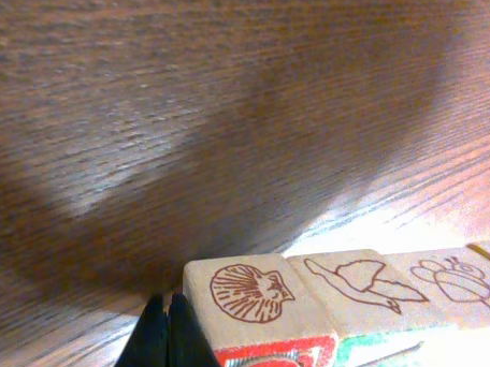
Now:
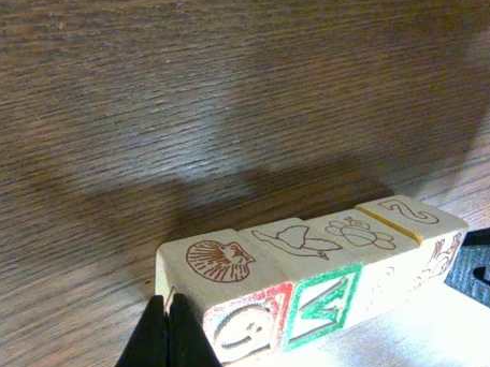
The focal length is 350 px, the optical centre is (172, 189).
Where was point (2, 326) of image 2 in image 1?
out of view
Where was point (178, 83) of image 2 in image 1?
[156, 111]
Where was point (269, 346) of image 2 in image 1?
out of view
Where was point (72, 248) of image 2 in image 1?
[28, 316]
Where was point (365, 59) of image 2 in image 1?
[351, 79]
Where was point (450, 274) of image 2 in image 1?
hidden
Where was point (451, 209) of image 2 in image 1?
hidden
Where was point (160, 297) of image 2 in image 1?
on the gripper
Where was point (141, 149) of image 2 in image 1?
[111, 191]
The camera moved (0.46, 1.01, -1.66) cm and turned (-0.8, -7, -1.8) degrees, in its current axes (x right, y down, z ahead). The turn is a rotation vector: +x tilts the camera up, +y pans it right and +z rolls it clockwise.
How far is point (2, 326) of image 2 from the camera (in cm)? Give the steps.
In image 1: out of view, so can't triangulate
Depth by eye ≈ 10.0 cm
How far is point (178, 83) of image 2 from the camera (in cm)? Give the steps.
In image 1: (156, 111)
Lens distortion: small
Without the rotation = (156, 111) rotated by (0.8, 7, 1.8) degrees = (201, 106)
Parallax in x = 201 − 178 = 23 px
Pixels from centre = 201 − 172 = 29 px
Depth = (focal length × move right − pixels from centre × move ahead) / parallax = (350 × 0.46 − 29 × (-1.66)) / 23 = (161 − (-48.14)) / 23 = 209.14 / 23 = 9.1 cm
